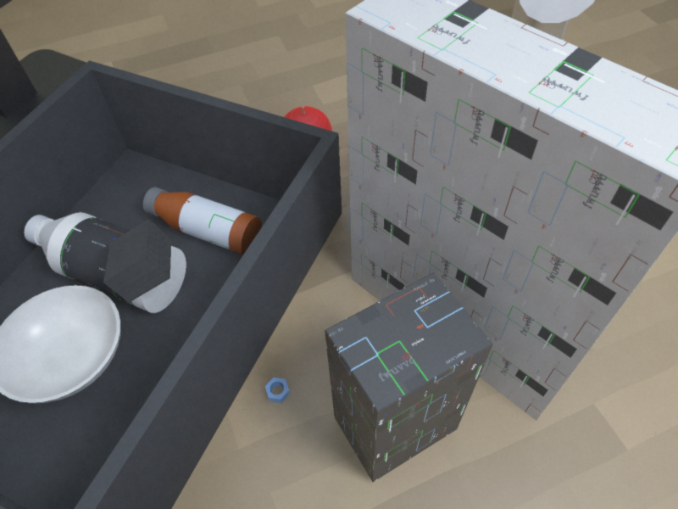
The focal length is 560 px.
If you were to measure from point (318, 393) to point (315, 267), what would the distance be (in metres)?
0.138

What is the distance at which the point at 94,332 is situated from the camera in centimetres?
52.0

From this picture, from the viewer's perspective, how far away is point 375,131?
15.55 inches

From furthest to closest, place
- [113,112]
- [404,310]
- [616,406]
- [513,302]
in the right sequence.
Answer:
1. [113,112]
2. [616,406]
3. [513,302]
4. [404,310]

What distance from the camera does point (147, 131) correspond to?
0.654 metres

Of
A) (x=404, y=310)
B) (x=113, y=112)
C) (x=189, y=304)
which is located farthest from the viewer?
(x=113, y=112)

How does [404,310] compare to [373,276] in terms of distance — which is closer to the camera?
[404,310]

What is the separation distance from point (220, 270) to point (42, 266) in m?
0.192

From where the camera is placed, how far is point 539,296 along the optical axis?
38.1 cm

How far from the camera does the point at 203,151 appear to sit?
25.08 inches

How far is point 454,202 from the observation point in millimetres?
382

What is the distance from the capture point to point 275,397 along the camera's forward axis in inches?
19.81

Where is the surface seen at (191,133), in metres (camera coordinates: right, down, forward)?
(-0.161, -0.133, 0.620)

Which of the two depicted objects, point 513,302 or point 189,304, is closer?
point 513,302

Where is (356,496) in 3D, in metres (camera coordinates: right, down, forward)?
(0.014, 0.198, 0.463)

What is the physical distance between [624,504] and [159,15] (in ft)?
2.867

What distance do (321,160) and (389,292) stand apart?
139 millimetres

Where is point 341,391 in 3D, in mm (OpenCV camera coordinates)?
(2, 99, 408)

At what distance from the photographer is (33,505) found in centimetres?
46.4

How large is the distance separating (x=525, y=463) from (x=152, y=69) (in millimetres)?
689

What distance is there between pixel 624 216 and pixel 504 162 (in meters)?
0.071

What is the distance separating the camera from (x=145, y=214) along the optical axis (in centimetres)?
64.1
